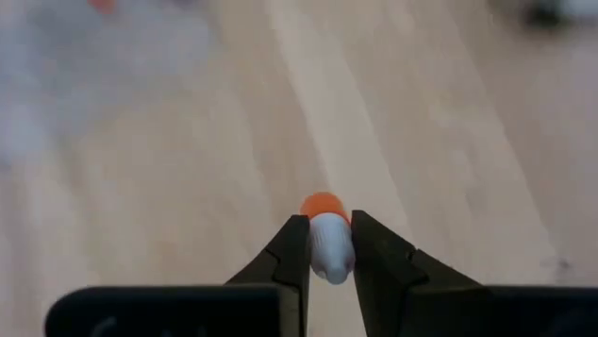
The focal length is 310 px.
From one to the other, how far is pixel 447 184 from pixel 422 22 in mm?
136

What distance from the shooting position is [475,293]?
0.041 metres

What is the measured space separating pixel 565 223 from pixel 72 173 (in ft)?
1.245

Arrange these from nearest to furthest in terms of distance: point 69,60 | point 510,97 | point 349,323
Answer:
point 349,323 → point 510,97 → point 69,60

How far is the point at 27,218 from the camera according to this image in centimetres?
24.1

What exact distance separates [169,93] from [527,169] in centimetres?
28.8

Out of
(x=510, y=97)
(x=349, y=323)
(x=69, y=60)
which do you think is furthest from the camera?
(x=69, y=60)

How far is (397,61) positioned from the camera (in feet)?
0.816

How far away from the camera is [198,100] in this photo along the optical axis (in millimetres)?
252

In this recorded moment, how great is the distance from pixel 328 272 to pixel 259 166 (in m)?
0.159

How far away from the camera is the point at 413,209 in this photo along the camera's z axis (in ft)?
0.744

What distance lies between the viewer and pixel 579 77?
0.238 metres

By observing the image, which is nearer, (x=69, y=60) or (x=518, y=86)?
(x=518, y=86)

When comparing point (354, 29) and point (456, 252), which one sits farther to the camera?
point (354, 29)

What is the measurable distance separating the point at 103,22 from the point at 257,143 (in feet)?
0.596

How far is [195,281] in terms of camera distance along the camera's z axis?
0.741 ft

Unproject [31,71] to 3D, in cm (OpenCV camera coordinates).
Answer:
(-23.3, -8.5, 26.5)

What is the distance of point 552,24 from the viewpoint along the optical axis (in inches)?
9.65

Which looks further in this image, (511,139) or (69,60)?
(69,60)

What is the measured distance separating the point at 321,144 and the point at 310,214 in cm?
13.9

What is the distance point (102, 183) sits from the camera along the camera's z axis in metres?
0.243

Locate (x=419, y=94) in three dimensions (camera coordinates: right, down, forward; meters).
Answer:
(0.095, -0.058, 0.243)

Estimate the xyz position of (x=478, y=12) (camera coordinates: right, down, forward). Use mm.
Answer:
(149, -129, 252)
